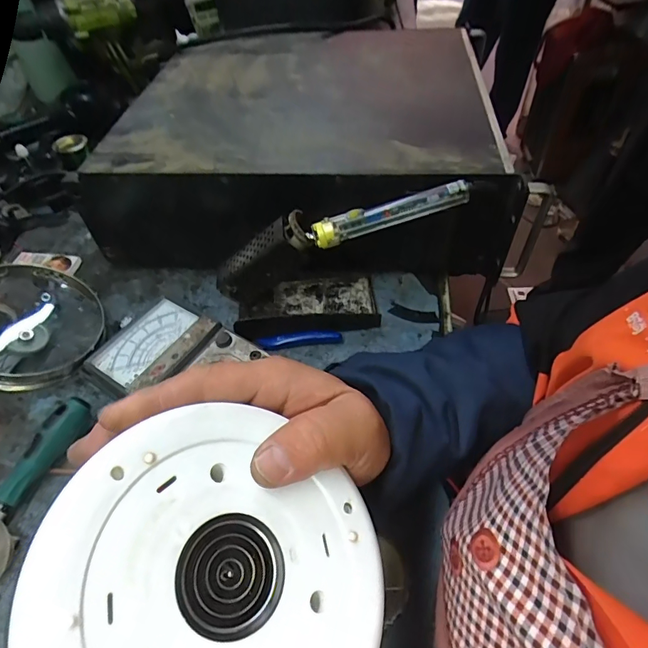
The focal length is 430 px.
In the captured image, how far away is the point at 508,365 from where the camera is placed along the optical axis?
0.348 metres

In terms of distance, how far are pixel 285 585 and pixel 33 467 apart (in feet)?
1.013

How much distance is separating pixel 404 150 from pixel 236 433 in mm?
369

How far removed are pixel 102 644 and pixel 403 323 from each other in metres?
0.400

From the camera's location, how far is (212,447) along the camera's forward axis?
197 mm

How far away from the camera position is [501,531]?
187mm

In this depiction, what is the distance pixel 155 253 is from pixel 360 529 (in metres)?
0.448

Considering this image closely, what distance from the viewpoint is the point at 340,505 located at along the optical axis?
211 mm

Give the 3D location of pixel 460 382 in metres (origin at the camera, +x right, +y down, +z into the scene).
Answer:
(0.101, 0.043, 0.319)

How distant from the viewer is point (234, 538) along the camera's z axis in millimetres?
186

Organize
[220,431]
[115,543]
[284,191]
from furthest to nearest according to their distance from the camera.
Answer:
[284,191]
[220,431]
[115,543]

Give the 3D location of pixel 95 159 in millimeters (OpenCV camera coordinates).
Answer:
(-253, -182, 479)

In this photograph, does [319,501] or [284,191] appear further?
[284,191]

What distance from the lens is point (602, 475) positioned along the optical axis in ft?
0.657

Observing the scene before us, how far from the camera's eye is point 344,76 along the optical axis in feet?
2.080

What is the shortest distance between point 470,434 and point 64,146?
73.0 centimetres

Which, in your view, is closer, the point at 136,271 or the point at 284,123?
the point at 284,123

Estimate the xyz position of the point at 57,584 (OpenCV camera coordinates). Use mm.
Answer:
(-90, 88, 146)

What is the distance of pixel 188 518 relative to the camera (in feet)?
0.587

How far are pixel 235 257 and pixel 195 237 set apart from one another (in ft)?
0.340

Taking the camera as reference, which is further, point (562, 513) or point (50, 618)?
point (562, 513)

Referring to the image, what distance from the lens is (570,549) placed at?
207mm

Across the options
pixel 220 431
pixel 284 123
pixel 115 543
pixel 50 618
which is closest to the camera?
pixel 50 618
